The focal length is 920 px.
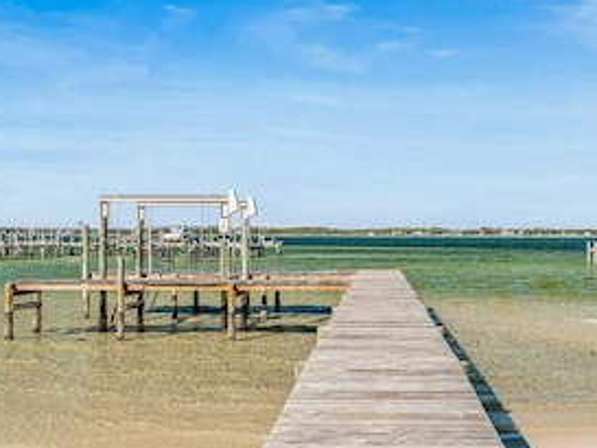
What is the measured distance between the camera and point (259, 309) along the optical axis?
26.7m

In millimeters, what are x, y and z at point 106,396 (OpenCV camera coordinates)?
(-2644, 2397, 12956)

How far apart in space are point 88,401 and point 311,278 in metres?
9.08

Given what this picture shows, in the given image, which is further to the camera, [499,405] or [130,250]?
[130,250]

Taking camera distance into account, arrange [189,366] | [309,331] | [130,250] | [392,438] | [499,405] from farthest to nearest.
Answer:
1. [130,250]
2. [309,331]
3. [189,366]
4. [499,405]
5. [392,438]

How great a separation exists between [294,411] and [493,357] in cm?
947

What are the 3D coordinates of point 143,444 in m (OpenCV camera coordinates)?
(-1.62, 2.33, 9.84)

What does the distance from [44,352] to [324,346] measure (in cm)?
846

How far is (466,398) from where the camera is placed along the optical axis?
7.68 m

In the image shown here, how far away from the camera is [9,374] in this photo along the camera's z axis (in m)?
15.0

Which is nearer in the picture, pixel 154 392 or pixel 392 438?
pixel 392 438

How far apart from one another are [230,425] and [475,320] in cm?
1314

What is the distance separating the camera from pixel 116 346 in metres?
18.9

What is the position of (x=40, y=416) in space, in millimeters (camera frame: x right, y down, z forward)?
(-3155, 2373, 11578)

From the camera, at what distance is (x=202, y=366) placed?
15915mm

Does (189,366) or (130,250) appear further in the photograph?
(130,250)

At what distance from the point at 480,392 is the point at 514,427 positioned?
185 centimetres

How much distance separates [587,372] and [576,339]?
4463mm

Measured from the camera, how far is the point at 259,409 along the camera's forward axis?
38.4ft

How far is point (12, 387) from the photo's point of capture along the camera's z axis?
45.1 feet

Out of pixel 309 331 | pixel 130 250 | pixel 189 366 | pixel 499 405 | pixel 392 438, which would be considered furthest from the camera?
pixel 130 250

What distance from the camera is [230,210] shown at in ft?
74.7

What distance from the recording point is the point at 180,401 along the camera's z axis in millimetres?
12485
